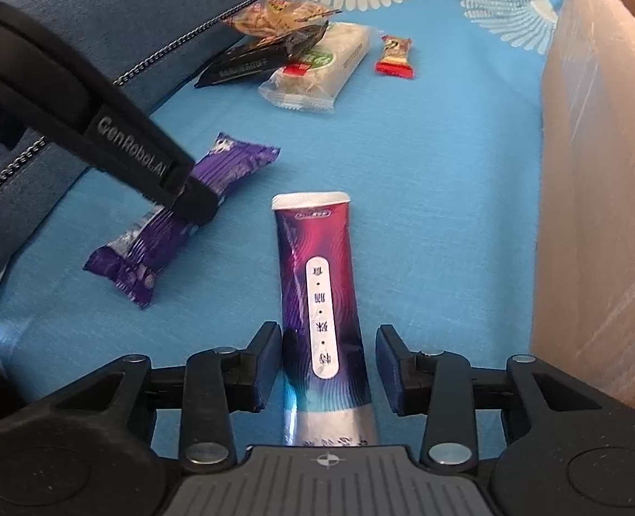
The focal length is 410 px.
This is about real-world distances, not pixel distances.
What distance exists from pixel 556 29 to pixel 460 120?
0.123 m

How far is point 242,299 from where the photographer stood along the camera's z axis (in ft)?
0.624

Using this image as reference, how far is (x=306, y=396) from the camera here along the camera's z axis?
0.132 meters

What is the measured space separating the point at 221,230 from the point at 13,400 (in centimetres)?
14.5

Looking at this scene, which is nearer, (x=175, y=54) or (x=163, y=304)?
(x=163, y=304)

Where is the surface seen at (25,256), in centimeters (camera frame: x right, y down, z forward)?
(-18.4, 0.1, 21.4)

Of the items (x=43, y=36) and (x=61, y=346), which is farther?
(x=61, y=346)

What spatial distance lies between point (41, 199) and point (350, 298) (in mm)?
212

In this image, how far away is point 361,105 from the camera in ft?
0.933

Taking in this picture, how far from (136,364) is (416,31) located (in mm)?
404

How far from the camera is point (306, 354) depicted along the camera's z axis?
0.141m

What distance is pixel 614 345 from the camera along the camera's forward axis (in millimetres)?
85

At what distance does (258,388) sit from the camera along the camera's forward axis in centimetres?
9.3

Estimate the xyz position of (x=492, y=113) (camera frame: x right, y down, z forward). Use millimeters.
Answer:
(132, -108, 277)

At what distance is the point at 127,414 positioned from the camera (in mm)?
68

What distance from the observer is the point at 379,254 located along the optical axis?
0.202 m

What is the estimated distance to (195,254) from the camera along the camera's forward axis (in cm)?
20.9

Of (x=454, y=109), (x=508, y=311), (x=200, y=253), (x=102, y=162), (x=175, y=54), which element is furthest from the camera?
(x=175, y=54)

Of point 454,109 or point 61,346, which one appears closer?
point 61,346

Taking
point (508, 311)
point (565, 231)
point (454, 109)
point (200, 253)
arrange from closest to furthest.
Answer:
point (565, 231) → point (508, 311) → point (200, 253) → point (454, 109)

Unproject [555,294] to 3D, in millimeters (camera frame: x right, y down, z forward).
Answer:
(98, 16, 150)

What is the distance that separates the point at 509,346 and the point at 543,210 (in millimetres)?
89

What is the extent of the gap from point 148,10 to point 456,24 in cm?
31.6
